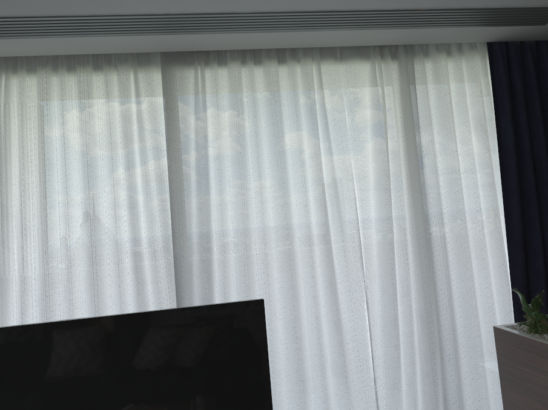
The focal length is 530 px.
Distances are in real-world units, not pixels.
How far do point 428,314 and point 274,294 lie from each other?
936 millimetres

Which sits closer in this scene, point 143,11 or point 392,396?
point 143,11

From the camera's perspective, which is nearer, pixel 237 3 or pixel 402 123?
pixel 237 3

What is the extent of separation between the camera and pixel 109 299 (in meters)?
3.04

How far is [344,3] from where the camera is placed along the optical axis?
99.3 inches

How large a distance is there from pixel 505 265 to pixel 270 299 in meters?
1.47

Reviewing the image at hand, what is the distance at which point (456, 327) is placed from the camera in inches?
132

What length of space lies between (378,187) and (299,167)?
0.51m

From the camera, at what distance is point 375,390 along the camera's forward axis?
10.6ft

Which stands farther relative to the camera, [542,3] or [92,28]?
[542,3]

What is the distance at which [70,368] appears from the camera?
66.3 inches

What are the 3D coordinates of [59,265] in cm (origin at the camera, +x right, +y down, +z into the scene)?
(-119, 34, 300)

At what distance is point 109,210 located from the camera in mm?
3054

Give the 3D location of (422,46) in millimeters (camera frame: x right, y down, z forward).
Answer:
(962, -1025, 3397)

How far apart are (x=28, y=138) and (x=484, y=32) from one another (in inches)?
108

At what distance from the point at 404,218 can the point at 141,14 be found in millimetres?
1916

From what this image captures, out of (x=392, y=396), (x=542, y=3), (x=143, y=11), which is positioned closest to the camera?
(x=143, y=11)

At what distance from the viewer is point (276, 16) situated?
2.60 m

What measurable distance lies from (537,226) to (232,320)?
2.39 meters

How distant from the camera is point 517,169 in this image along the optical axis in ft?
11.0

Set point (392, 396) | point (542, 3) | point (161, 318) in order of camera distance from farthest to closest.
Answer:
1. point (392, 396)
2. point (542, 3)
3. point (161, 318)

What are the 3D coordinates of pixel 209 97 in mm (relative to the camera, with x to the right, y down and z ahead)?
(-384, -645, 3152)

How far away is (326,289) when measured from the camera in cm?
320
